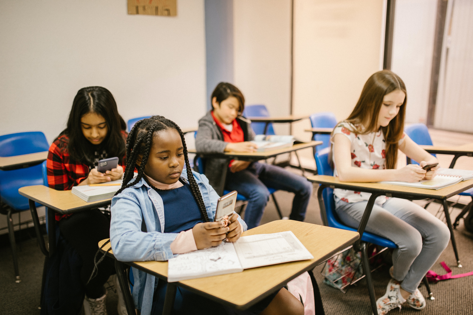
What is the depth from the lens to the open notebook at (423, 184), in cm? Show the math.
Opposite edges: (379, 182), (462, 178)
Physical span across the line of sight ≈ 39.0 cm
Apparent span = sqrt((462 - 379)^2 + (182 - 178)^2) = 83 px
Focal length ≈ 320 px
Depth = focal length * physical span / apparent span = 320 * 39.0 / 83 = 150.4 cm
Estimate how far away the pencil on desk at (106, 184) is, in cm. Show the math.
Opposite edges: (88, 185), (121, 184)
Physical span across the line of sight ≈ 16.3 cm
Apparent span = sqrt((121 - 88)^2 + (185 - 184)^2) = 33 px
Depth = focal length * physical span / apparent span = 320 * 16.3 / 33 = 158.1 cm
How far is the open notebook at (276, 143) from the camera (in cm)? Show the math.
Opposite edges: (253, 140), (295, 140)
Physical span across the line of sight ≈ 31.7 cm
Apparent span = 295 - 253 = 42 px
Depth = focal length * physical span / apparent span = 320 * 31.7 / 42 = 241.5 cm
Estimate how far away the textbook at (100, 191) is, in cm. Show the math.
Opposite edges: (71, 191), (121, 183)
Physical span across the line of sight ≈ 22.8 cm
Apparent span = sqrt((121 - 71)^2 + (191 - 183)^2) = 51 px
Depth = focal length * physical span / apparent span = 320 * 22.8 / 51 = 143.1 cm
